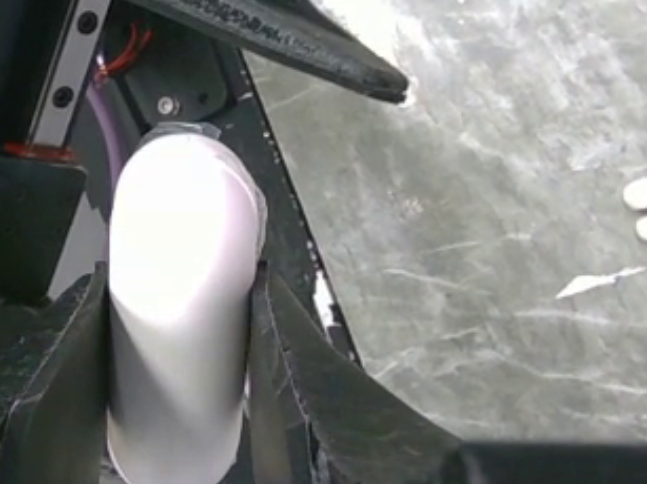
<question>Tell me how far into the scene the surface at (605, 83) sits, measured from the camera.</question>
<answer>Approximately 39.3 cm</answer>
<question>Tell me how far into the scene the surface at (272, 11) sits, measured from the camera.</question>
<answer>Approximately 14.5 cm</answer>
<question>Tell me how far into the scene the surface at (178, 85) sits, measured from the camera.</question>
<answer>Approximately 46.4 cm</answer>
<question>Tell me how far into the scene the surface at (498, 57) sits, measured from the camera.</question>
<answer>Approximately 41.0 cm</answer>
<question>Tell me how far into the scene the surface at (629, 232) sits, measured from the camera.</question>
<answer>Approximately 39.4 cm</answer>
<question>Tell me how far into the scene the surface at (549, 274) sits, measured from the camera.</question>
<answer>Approximately 40.6 cm</answer>
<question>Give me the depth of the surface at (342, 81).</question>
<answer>Approximately 14.7 cm</answer>
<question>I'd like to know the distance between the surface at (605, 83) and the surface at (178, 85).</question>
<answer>Approximately 22.3 cm</answer>
